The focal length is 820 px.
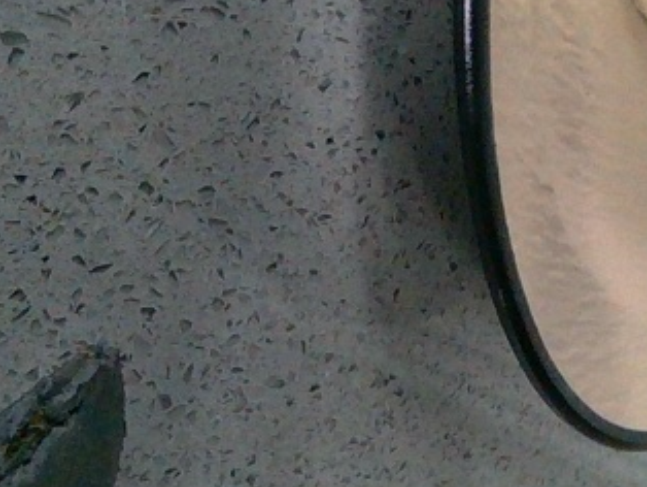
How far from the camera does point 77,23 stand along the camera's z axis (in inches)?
4.83

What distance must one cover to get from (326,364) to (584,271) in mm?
58

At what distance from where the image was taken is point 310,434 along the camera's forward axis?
0.578 feet

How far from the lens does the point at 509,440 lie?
232mm

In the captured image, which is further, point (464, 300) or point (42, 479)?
point (464, 300)

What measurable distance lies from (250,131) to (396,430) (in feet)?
0.280

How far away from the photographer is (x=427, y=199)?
18.5cm

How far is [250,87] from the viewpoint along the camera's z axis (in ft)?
0.479

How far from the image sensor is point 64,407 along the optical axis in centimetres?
8.6

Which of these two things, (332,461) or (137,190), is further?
(332,461)

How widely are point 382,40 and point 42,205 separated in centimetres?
7.6

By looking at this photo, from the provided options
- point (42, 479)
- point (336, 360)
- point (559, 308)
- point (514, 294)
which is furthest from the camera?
point (336, 360)

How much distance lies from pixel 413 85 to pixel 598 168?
0.166 feet

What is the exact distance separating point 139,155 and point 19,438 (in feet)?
0.204

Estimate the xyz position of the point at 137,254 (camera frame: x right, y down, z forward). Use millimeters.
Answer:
(-31, 2, 138)

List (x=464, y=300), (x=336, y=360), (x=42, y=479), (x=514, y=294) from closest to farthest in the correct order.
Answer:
(x=42, y=479) → (x=514, y=294) → (x=336, y=360) → (x=464, y=300)

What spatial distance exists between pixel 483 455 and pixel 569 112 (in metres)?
0.100

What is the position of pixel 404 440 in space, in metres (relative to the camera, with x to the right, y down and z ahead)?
(0.020, 0.047, 0.199)

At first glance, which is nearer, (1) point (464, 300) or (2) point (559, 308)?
(2) point (559, 308)

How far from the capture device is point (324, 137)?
0.160 metres

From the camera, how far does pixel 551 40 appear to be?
16.4 centimetres

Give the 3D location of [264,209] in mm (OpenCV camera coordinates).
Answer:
(-11, -6, 154)

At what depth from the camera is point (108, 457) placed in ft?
0.319
